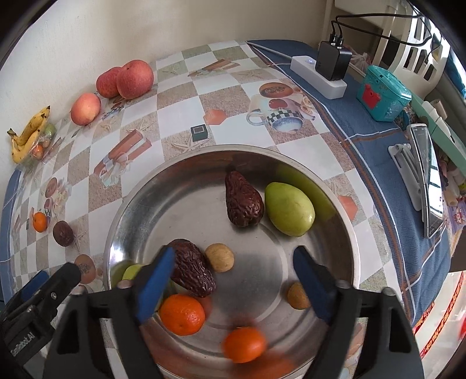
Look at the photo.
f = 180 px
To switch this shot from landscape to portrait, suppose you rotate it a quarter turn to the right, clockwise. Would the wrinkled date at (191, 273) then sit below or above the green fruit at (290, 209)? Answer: Above
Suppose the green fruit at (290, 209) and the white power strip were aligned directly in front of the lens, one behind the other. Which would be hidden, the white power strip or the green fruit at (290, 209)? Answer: The white power strip
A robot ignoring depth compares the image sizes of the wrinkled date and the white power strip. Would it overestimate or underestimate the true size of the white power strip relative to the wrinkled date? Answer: Underestimate
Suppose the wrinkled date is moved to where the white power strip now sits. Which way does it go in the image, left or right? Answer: Right
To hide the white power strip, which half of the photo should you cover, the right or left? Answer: Right
